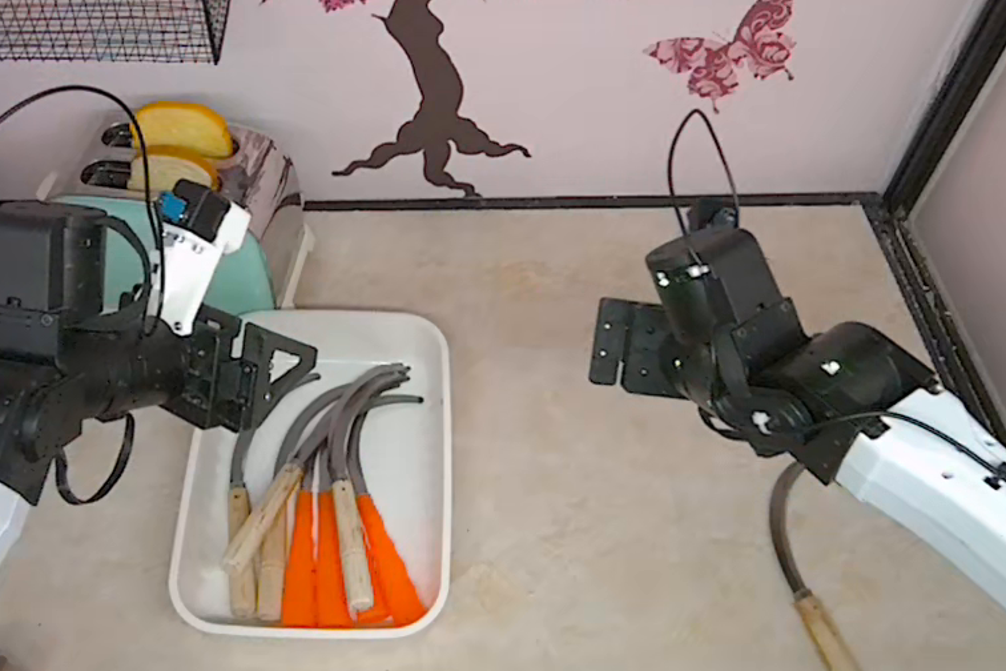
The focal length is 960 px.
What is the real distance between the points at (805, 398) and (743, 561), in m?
0.47
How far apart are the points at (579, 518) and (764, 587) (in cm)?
18.3
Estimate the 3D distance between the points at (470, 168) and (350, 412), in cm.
38.7
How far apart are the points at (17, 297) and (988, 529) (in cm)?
50.3
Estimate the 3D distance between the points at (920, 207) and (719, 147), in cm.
75.0
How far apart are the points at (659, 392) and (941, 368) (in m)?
0.58
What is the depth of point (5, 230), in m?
0.50
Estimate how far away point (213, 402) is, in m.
0.60
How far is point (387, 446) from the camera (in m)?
1.02
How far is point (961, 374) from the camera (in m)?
1.13
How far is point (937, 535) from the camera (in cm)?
49.9
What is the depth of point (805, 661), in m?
0.86
